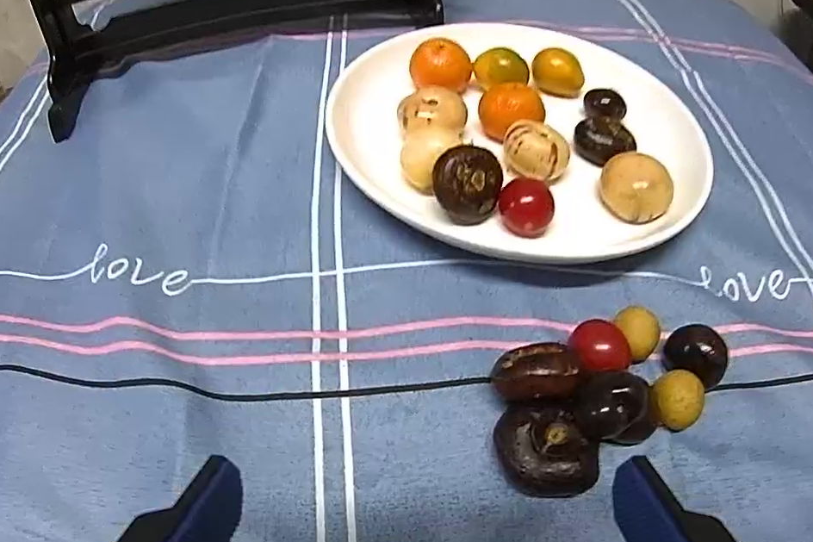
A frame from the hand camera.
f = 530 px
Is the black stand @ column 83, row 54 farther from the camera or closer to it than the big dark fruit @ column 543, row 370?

Farther

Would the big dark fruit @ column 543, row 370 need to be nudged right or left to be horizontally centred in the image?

Left

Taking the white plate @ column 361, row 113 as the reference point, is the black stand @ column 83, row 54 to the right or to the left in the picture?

Left

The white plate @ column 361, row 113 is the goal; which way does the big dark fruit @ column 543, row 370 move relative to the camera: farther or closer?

Farther

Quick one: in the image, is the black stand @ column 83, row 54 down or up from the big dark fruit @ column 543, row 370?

Up

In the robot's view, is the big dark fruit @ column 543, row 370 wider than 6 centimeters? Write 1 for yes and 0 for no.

0

